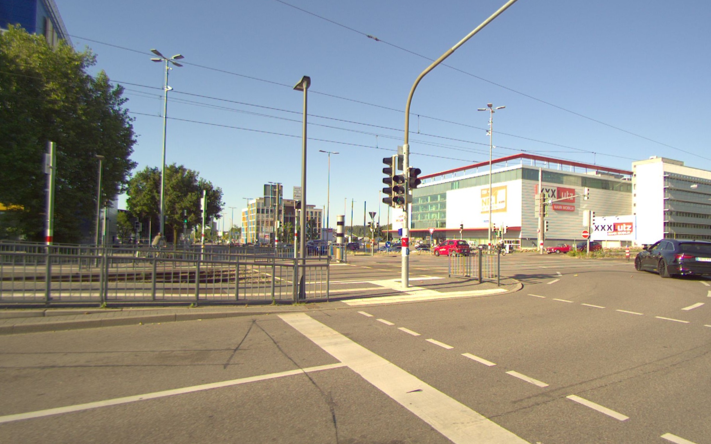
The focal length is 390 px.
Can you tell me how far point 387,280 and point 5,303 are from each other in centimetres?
824

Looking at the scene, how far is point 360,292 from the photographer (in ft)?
29.8

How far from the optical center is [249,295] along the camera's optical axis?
8371 mm

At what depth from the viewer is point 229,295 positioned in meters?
8.27

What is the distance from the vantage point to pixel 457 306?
7.83 meters

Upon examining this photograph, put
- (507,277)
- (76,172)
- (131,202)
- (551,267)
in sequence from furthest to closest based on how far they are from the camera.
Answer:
(131,202), (76,172), (551,267), (507,277)

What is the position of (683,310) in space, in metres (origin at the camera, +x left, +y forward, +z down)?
(-6.68, 7.65, 1.72)

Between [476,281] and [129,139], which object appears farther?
[129,139]

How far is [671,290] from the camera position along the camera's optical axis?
33.3 ft

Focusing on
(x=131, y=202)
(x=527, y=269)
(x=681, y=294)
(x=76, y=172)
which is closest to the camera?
(x=681, y=294)

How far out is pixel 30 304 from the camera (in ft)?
20.1

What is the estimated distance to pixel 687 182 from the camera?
4785 cm

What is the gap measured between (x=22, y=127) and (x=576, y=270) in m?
36.8

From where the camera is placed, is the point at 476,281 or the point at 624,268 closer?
the point at 476,281

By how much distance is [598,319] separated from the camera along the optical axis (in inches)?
265

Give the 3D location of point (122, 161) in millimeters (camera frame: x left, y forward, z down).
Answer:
(18752, 31625, -4679)

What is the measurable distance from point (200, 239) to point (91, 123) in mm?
18414

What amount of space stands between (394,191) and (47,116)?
32.1 metres

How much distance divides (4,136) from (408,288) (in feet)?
113

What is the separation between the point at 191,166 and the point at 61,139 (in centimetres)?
2405

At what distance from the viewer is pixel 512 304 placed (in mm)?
8012

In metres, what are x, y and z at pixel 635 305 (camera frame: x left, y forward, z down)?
(-5.93, 7.97, 1.71)
